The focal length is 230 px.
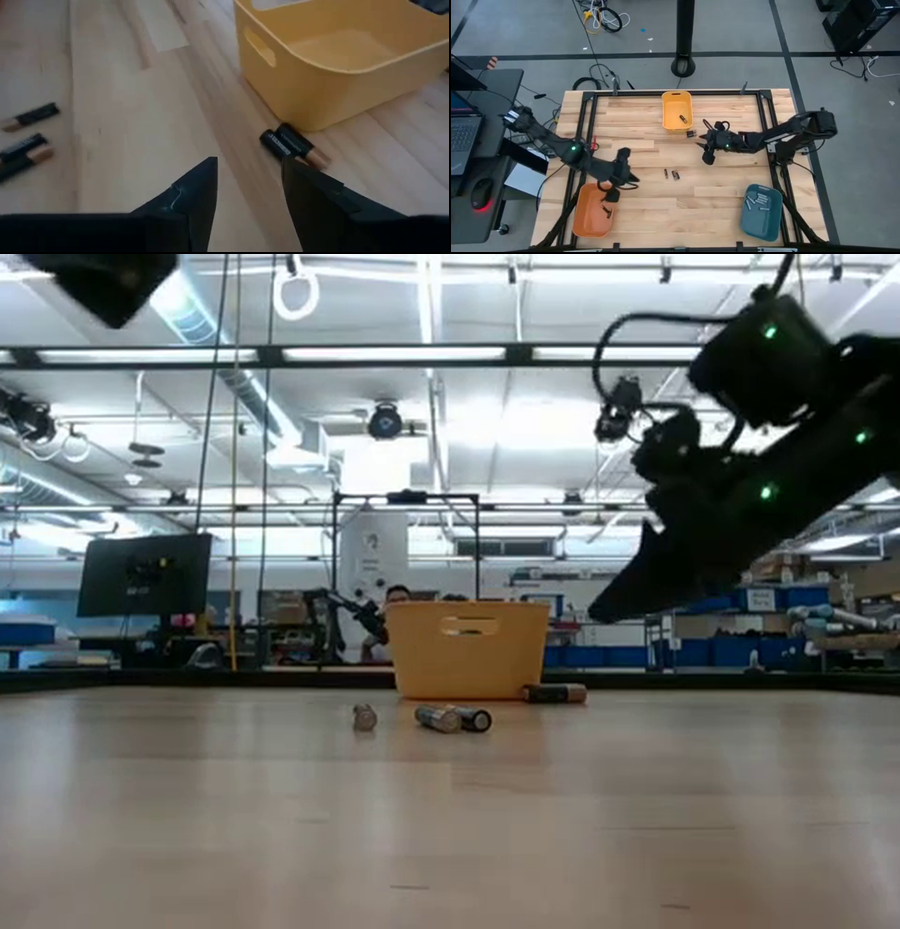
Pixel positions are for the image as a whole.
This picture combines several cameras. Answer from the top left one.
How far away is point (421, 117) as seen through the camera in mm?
215

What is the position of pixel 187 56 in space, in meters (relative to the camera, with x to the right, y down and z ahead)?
(-0.045, -0.083, 0.267)

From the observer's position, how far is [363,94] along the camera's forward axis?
161 mm

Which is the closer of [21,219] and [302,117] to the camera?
[21,219]

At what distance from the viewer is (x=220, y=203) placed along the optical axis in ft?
0.534

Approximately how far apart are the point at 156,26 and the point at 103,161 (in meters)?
0.207

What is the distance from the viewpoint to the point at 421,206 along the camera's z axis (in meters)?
0.163

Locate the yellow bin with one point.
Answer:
(337, 64)

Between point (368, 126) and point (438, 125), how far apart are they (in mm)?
67

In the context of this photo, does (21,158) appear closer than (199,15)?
Yes

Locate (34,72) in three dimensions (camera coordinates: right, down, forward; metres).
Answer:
(-0.207, -0.059, 0.245)

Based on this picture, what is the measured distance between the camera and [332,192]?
0.069 m

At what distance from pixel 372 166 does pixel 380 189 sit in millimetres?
20

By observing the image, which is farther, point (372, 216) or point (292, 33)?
point (292, 33)

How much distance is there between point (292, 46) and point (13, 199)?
295 millimetres

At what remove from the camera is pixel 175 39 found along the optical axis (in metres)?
0.287

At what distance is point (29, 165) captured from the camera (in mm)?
175

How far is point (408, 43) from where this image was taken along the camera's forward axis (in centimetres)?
24.6
